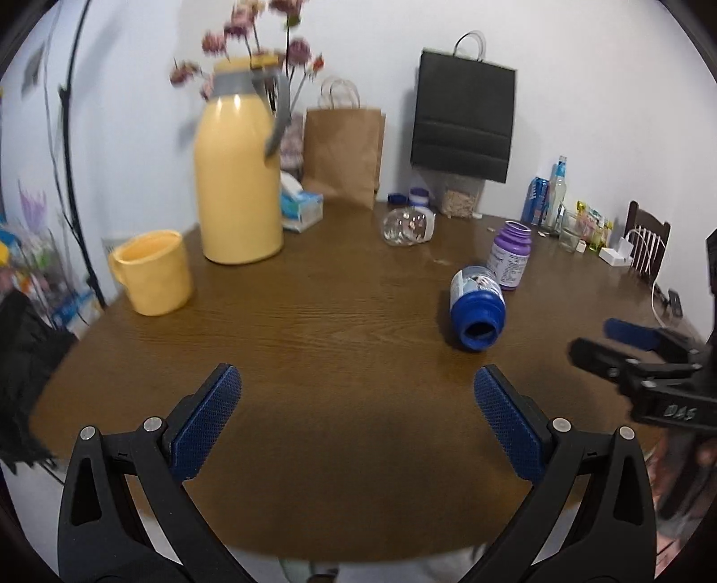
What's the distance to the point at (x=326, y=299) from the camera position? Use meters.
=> Depth: 0.34 meters.
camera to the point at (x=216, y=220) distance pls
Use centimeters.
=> Roughly 35 centimeters.
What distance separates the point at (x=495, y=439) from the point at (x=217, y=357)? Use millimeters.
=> roughly 264 millimeters
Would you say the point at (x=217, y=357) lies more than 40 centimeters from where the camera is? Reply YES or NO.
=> NO.
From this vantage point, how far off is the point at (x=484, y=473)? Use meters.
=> The point at (x=484, y=473) sits about 0.16 meters away.
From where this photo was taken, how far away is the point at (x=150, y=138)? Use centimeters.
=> Approximately 63 centimeters.
